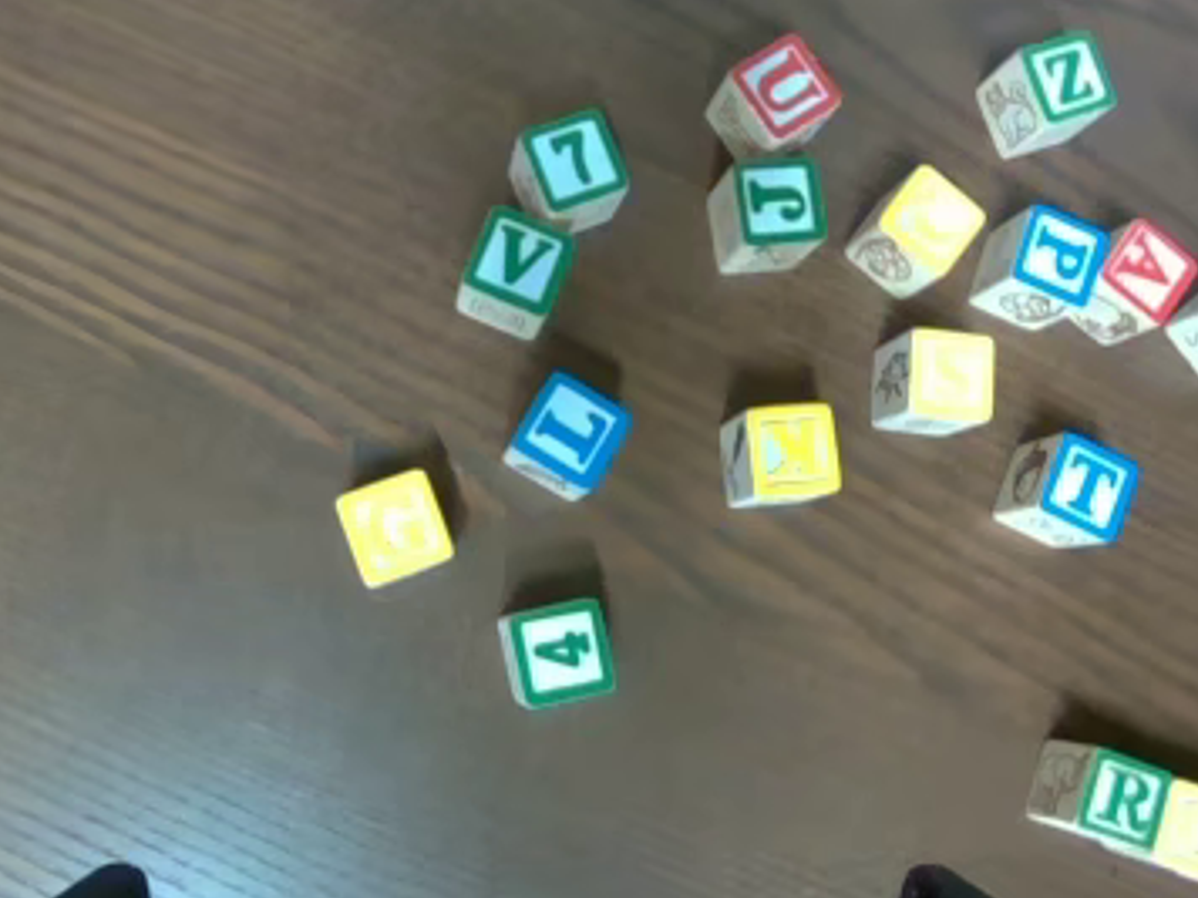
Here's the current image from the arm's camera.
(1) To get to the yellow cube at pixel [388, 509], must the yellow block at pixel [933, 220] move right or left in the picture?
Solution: left
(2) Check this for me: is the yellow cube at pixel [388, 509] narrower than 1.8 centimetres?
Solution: no
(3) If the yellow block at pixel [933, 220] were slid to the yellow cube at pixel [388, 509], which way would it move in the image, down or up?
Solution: down
